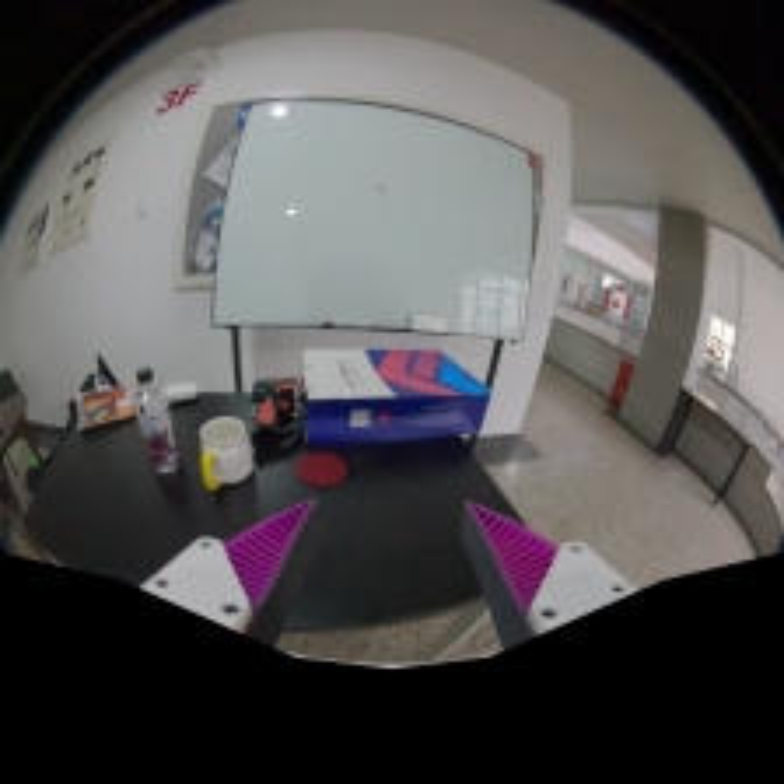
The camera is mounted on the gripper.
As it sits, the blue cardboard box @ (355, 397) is 4.4in tall.
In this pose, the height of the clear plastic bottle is 6.7in.
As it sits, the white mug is 3.3in tall.
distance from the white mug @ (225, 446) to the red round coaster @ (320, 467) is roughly 7.0in
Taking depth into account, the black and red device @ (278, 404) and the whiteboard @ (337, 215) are 26.1in apart.
